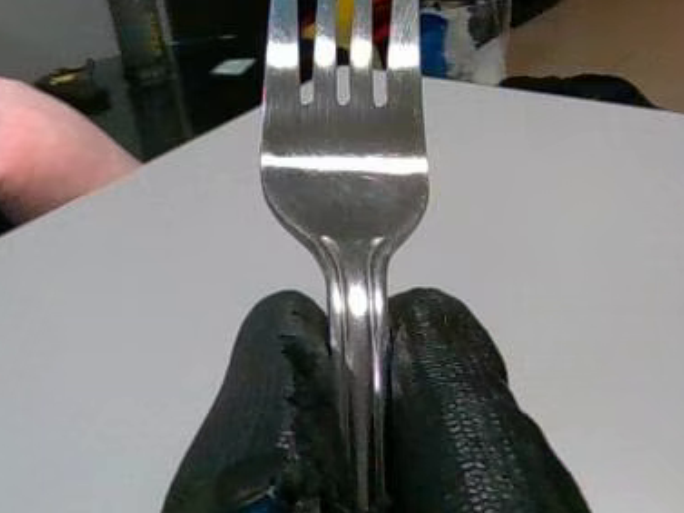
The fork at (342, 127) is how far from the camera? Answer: 120 mm.
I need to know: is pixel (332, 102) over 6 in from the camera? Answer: No.
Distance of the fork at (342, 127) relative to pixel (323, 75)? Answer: 12 mm.
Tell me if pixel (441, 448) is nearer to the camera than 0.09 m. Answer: Yes.
